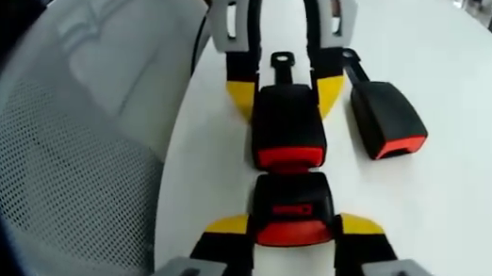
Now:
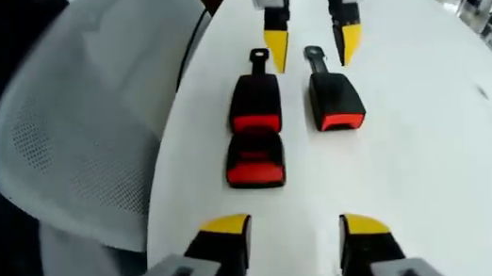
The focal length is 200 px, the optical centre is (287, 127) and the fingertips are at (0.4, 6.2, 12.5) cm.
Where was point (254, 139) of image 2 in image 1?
[290, 186]
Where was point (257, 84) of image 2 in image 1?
[284, 102]
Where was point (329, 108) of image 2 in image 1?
[388, 132]
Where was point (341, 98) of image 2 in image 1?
[398, 117]
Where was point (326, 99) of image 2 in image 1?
[381, 119]
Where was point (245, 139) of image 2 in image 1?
[277, 186]
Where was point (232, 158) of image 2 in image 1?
[261, 213]
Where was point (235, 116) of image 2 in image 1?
[259, 147]
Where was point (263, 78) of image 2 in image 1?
[291, 91]
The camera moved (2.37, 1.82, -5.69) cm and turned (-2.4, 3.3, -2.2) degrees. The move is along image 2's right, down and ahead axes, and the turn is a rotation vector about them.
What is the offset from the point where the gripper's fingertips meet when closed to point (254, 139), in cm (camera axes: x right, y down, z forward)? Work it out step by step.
Same point in image 1: (290, 186)
Lens distortion: small
Without the rotation = (290, 186) rotated by (2.4, -3.3, 2.2) degrees = (276, 177)
Disparity in y = 177 - 139 = 38 px
Pixels from centre = 177 - 127 = 50 px
Depth = (focal length * move down - pixels from centre * move ahead) / disparity = (200 * 1.82 - 50 * (-5.69)) / 38 = (364 - (-284.5)) / 38 = 648.5 / 38 = 17.1 cm
Right of the camera = (x - centre x) * depth / focal length = (254 - 287) * 17.1 / 200 = -2.8 cm
Down from the camera = (y - centre y) * depth / focal length = (139 - 127) * 17.1 / 200 = 1.0 cm
From the fingertips = (right, down, depth) - fingertips = (-2.8, 1.0, 17.1) - (0.4, 6.2, 12.5) = (-3.2, -5.2, 4.6) cm
Between the fingers? no
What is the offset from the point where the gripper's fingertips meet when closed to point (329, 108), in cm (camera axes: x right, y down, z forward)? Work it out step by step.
Same point in image 1: (388, 132)
Lens distortion: too large to triangulate
Depth by eye: about 19.1 cm
Right of the camera = (x - centre x) * depth / focal length = (329 - 287) * 19.1 / 200 = 4.0 cm
Down from the camera = (y - centre y) * depth / focal length = (108 - 127) * 19.1 / 200 = -1.8 cm
From the fingertips = (right, down, depth) - fingertips = (4.0, -1.8, 19.1) - (0.4, 6.2, 12.5) = (3.6, -8.0, 6.6) cm
Between the fingers? no
